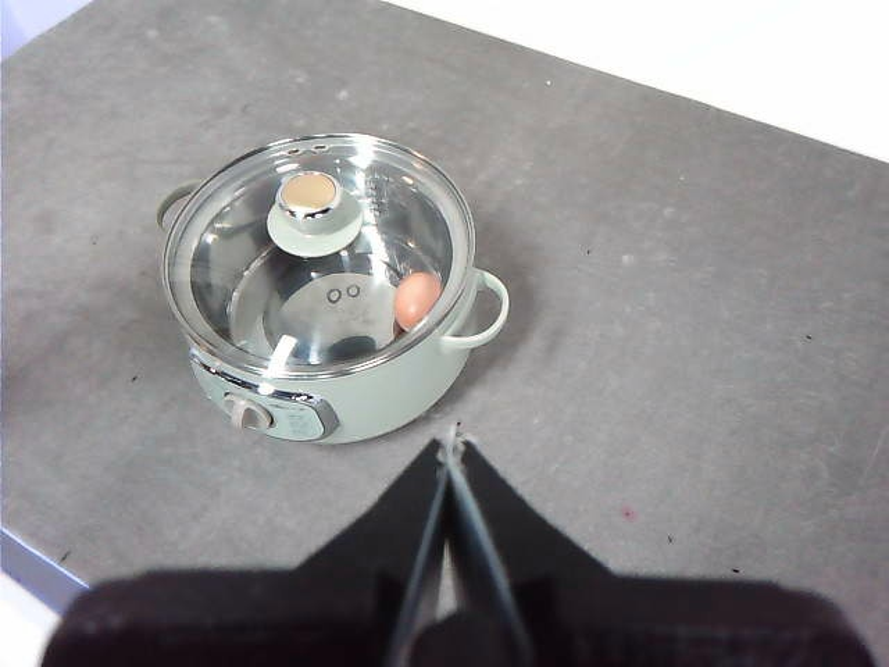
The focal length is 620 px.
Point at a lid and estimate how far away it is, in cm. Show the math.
Position in the image: (295, 250)
Opposite edges: (164, 256), (471, 256)
Apparent size = 471 − 164 = 307 px
Physical size ≈ 23.5 cm
Distance = focal length × physical size / apparent size = 620 × 23.5 / 307 = 47.5 cm
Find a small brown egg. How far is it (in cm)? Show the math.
Position in the image: (418, 292)
Opposite edges: (395, 316), (435, 276)
Apparent size = √((435 − 395)² + (316 − 276)²) = 57 px
Physical size ≈ 4.8 cm
Distance = focal length × physical size / apparent size = 620 × 4.8 / 57 = 52.2 cm
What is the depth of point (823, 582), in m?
0.486
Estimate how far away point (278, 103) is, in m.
0.767
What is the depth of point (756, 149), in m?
0.731
